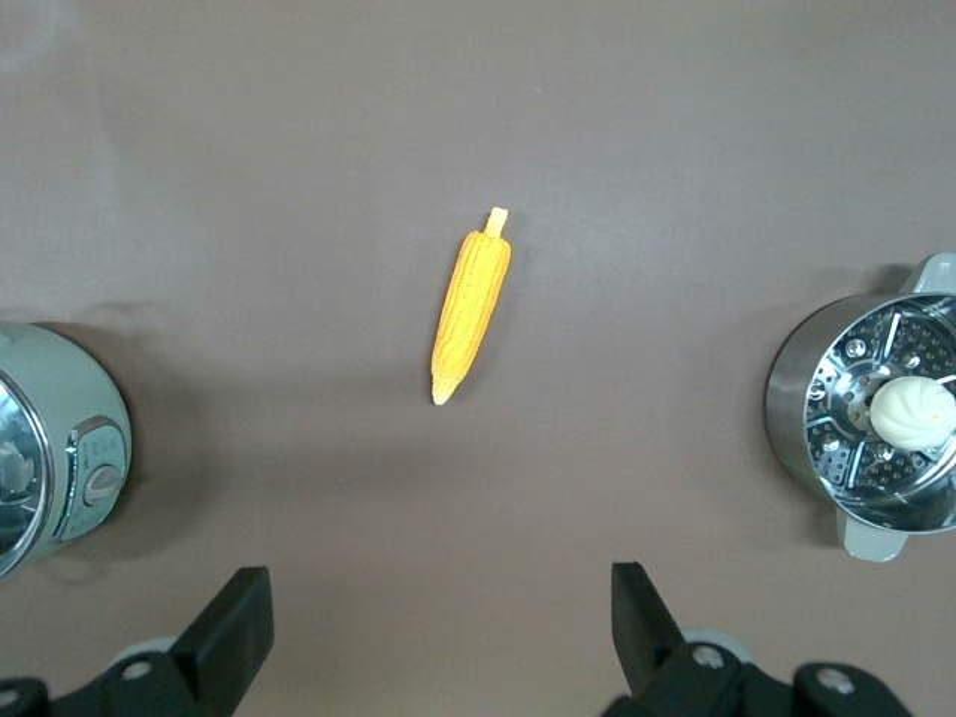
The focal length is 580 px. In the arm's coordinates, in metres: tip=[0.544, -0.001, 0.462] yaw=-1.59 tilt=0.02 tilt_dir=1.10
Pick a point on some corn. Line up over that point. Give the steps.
Corn: pixel (483, 257)
Where the gripper would land: (476, 370)
Offset right in the picture ~ 0.010 m
Offset up in the picture ~ 0.117 m
Picture right, in the arm's axes = (cos(yaw), sin(yaw)) = (cos(-1.59), sin(-1.59)) = (-0.019, -1.000)
Picture up, in the arm's axes = (-sin(yaw), cos(yaw)) = (1.000, -0.019)
Move = offset right * picture right + offset up * picture up = 0.010 * (-0.019, -1.000) + 0.117 * (1.000, -0.019) = (0.117, -0.012) m
Target = tip + move = (0.544, -0.001) + (0.117, -0.012) = (0.661, -0.013) m
Length of the move = sqrt(0.117**2 + (-0.012)**2) = 0.118 m
Lined up before the move (within 0.02 m)? 0.118 >= 0.02, so no
